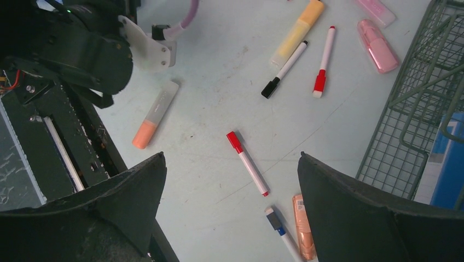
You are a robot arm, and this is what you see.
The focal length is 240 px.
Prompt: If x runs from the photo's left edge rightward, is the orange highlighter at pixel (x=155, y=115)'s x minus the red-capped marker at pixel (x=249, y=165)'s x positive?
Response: no

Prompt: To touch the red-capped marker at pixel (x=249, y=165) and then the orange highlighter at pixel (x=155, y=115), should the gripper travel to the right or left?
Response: left

